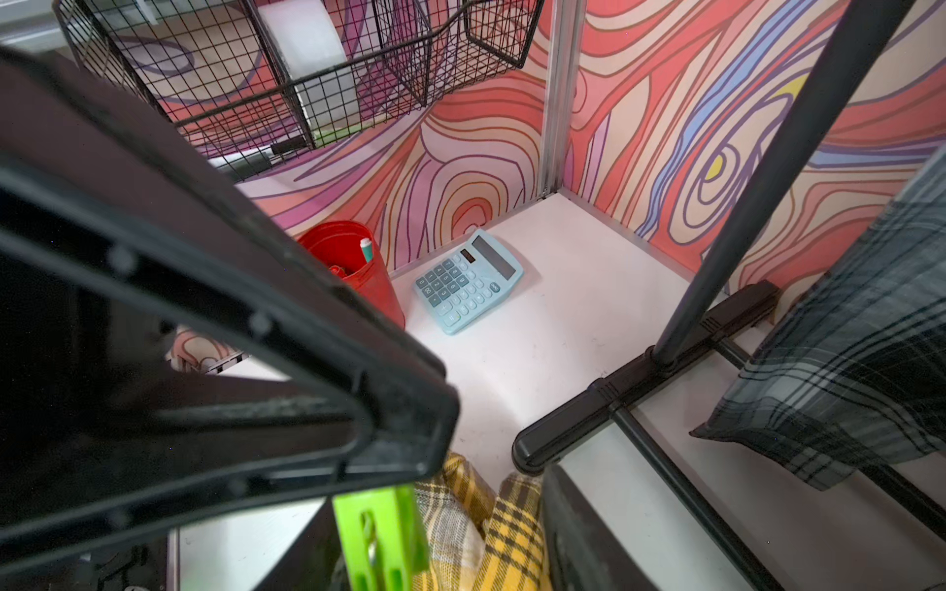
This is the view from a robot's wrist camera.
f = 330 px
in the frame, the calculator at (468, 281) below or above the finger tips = Above
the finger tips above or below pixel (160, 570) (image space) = Above
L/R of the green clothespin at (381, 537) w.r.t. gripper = Left
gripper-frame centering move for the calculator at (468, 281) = 9 millimeters right; 122 millimeters down
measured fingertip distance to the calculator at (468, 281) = 422 millimeters
